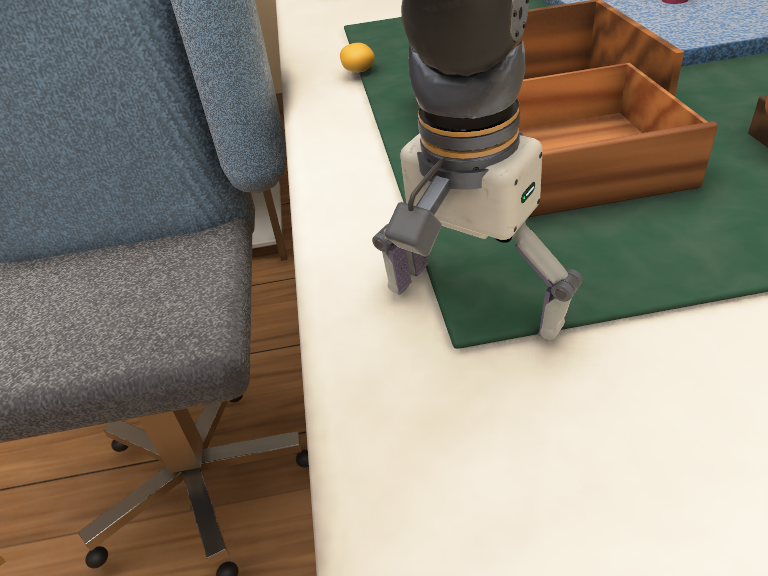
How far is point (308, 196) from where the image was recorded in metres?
0.667

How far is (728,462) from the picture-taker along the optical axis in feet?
1.238

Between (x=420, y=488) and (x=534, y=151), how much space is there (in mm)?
224

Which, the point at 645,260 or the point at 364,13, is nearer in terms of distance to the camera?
the point at 645,260

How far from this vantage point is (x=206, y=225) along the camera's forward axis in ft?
3.286

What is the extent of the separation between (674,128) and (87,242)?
85.6 centimetres

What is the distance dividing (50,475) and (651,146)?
1365 millimetres

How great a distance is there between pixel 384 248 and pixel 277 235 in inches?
53.57

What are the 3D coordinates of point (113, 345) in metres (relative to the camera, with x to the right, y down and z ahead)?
(-0.358, 0.076, 0.813)

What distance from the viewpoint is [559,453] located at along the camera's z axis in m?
0.394

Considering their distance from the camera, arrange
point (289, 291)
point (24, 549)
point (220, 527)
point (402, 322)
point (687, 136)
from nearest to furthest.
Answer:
point (402, 322)
point (687, 136)
point (220, 527)
point (24, 549)
point (289, 291)

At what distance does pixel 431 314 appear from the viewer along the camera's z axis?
1.657 ft

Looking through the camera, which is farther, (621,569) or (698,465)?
(698,465)

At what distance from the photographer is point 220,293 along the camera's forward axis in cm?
87.5

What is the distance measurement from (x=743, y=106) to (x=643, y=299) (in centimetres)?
37.8

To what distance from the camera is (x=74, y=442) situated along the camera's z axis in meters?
1.410

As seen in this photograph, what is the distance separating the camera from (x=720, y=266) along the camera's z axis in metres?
0.503

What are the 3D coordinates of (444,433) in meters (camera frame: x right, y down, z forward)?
(0.041, 0.098, 0.414)

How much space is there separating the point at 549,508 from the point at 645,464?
0.227 ft

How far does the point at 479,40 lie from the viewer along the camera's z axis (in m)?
0.322

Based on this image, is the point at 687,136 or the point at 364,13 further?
the point at 364,13

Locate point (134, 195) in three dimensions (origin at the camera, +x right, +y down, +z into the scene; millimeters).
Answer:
(-384, -142, 945)

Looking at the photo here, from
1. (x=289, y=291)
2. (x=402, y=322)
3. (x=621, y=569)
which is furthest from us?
(x=289, y=291)
